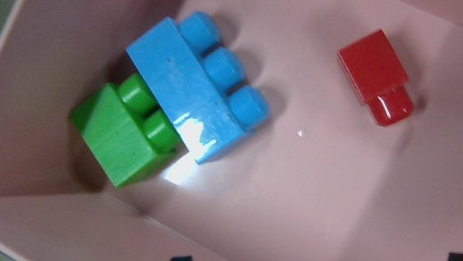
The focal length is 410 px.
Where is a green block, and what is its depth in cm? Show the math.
Location: (128, 132)
Edges: (101, 90), (153, 172)
Span in the image = sqrt((153 - 101)^2 + (172 - 90)^2) = 97 px
Actual span: about 6.7 cm
Depth = focal length * actual span / span in the image = 410 * 6.7 / 97 = 28.3 cm
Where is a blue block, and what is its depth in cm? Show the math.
Location: (191, 74)
Edges: (160, 22), (237, 141)
Span in the image = sqrt((237 - 160)^2 + (141 - 22)^2) = 142 px
Actual span: about 9.5 cm
Depth = focal length * actual span / span in the image = 410 * 9.5 / 142 = 27.4 cm
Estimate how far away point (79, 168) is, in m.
0.317
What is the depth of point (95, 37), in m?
0.280
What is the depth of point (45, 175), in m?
0.290
